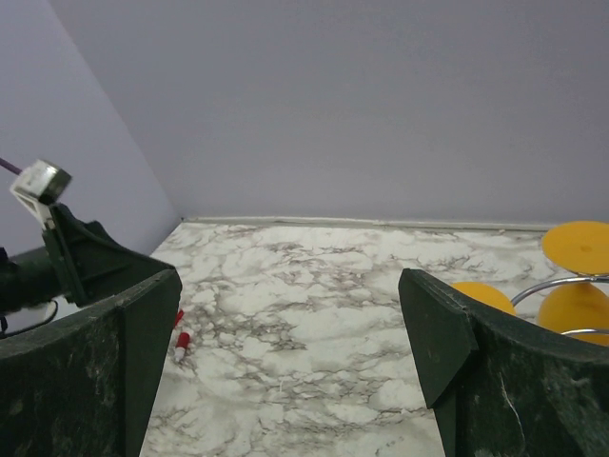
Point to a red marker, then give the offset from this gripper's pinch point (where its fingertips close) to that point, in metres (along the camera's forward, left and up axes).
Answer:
[179, 342], offset (0.561, 0.235, -0.195)

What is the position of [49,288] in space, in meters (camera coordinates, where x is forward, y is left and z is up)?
(0.364, 0.253, -0.057)

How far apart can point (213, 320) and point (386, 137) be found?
502 millimetres

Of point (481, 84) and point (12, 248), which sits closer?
point (481, 84)

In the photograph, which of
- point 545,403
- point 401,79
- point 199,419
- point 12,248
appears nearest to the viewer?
point 545,403

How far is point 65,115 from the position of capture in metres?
0.84

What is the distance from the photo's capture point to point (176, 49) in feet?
2.57

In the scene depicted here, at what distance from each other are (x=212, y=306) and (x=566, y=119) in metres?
0.73

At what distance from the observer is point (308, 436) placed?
1.718 ft

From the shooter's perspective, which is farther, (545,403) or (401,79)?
(401,79)

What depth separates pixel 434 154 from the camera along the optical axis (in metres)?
0.72

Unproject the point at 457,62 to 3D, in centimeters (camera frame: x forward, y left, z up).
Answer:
(60.6, -24.6, 27.4)

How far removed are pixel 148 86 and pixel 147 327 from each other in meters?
0.90

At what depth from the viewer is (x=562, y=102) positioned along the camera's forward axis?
58.7 cm

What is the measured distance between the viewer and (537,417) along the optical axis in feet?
0.21

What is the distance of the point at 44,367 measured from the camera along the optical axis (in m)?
0.07

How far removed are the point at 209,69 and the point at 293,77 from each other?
7.55 inches

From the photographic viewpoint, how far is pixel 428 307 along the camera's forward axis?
115mm
